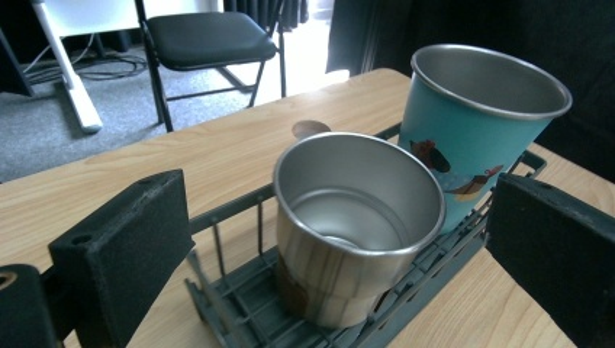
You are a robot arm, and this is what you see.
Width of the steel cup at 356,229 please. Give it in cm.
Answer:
6.0 centimetres
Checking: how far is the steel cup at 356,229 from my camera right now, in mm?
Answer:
186 millimetres.
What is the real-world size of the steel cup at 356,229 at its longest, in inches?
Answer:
Roughly 4.1 inches at its longest.
